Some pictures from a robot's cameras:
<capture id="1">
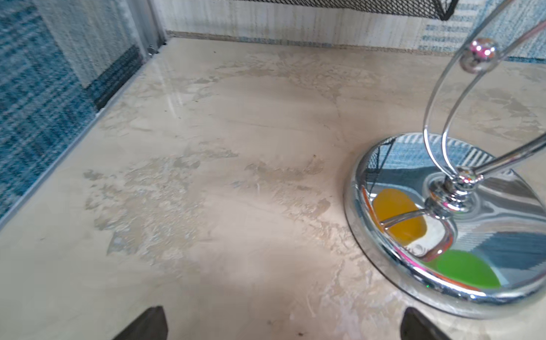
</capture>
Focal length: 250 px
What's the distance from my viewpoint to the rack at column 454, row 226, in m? ~0.164 meters
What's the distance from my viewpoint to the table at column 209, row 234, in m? ~0.188 meters
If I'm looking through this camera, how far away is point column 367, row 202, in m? ~0.180 meters
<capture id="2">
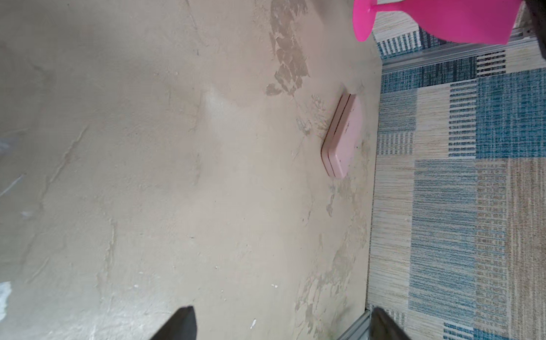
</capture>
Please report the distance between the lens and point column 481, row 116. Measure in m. ~0.645 meters
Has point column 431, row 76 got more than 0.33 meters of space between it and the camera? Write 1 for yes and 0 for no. 1
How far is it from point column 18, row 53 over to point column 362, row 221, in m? ~0.648 meters
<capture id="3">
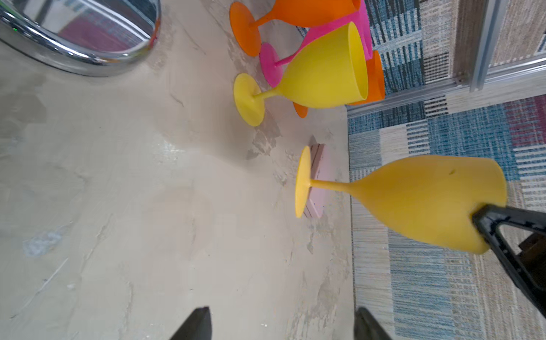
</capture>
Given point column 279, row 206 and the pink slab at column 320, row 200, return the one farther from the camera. The pink slab at column 320, row 200
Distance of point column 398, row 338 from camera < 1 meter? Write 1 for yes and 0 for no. 1
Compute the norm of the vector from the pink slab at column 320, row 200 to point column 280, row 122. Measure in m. ~0.170 meters
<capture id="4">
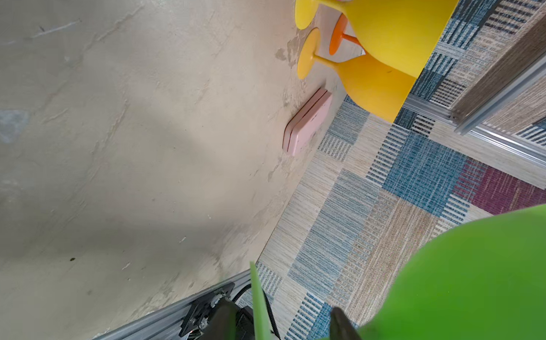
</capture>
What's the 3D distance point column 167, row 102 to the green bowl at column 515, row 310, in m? ~0.234 meters
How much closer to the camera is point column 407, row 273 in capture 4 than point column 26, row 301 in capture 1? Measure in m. 0.052 meters
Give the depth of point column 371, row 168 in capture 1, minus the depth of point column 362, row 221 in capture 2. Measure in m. -0.436 meters
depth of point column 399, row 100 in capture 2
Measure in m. ~0.781 meters
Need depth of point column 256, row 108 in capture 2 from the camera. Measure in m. ~0.285 meters
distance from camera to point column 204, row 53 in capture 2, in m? ~0.228 meters
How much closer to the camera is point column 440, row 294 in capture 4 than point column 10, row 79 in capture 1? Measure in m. 0.161 meters
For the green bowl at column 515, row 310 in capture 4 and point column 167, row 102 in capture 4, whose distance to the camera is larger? Point column 167, row 102 in capture 4
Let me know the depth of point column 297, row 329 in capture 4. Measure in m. ~0.791 meters
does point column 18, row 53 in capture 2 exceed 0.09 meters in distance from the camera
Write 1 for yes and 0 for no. 1
